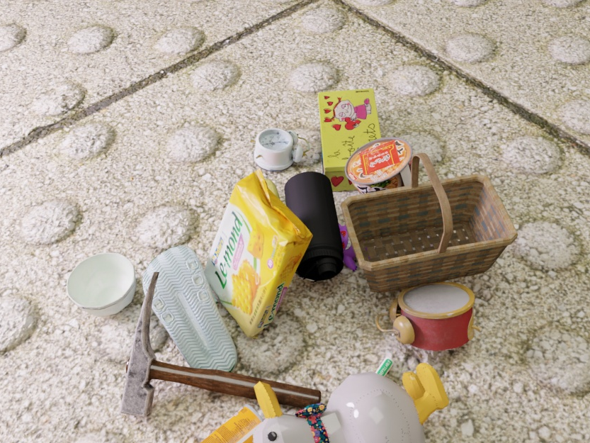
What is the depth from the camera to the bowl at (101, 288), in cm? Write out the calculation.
Edge pixels: (66, 284), (135, 284)
Actual span across the view ≈ 11.9 cm
Span in pixels = 135 - 66 = 69 px
Focal length ≈ 650 px
Distance from the camera = focal length * actual span / span in pixels = 650 * 11.9 / 69 = 112.1 cm
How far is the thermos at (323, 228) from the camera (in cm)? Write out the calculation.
Edge pixels: (305, 172), (322, 280)
Actual span across the view ≈ 18.9 cm
Span in pixels = sqrt((322 - 305)^2 + (280 - 172)^2) = 109 px
Distance from the camera = focal length * actual span / span in pixels = 650 * 18.9 / 109 = 112.7 cm
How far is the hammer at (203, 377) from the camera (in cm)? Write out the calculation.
Edge pixels: (151, 275), (320, 399)
Actual span across the view ≈ 32.0 cm
Span in pixels = sqrt((320 - 151)^2 + (399 - 275)^2) = 210 px
Distance from the camera = focal length * actual span / span in pixels = 650 * 32.0 / 210 = 99.0 cm
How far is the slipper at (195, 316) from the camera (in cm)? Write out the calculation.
Edge pixels: (172, 247), (224, 371)
Actual span across the view ≈ 22.2 cm
Span in pixels = sqrt((224 - 172)^2 + (371 - 247)^2) = 134 px
Distance from the camera = focal length * actual span / span in pixels = 650 * 22.2 / 134 = 107.7 cm
